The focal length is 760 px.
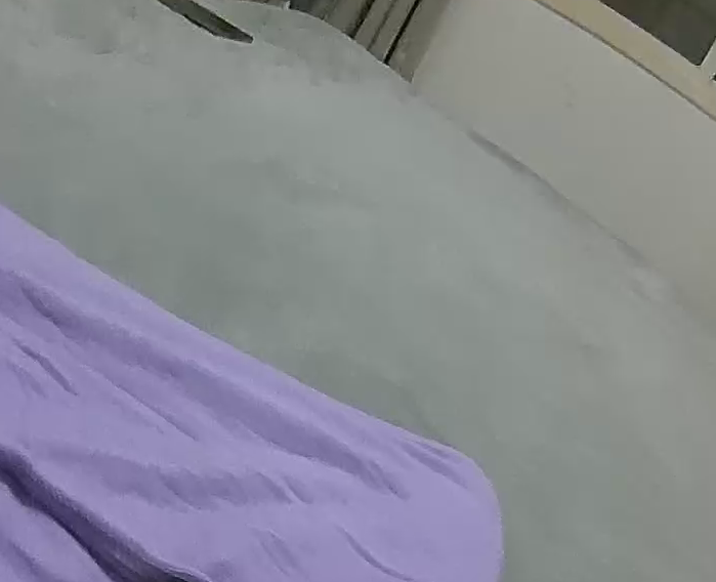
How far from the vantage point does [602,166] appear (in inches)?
95.10

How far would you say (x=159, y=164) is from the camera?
40.3 centimetres

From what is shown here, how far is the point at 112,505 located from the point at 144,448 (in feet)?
0.081

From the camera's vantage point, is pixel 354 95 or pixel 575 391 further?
pixel 354 95

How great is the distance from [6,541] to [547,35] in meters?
2.540

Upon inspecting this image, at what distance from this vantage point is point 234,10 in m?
1.164

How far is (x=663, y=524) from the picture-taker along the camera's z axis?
359 mm

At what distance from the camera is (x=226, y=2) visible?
1234mm

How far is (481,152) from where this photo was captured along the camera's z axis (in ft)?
3.966

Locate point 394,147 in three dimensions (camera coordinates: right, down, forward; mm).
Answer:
(42, -158, 827)

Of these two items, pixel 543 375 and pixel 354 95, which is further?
pixel 354 95

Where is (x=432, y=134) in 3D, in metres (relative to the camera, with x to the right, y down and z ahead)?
(0.108, -0.223, 1.068)

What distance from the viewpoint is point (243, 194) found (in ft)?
1.410

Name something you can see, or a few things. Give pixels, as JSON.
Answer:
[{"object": "grey bed cover", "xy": [454, 234]}]

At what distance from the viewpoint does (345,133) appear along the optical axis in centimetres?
75.0

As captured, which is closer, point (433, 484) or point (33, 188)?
point (433, 484)

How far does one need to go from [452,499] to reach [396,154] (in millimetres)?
594

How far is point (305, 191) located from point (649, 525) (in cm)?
29.2
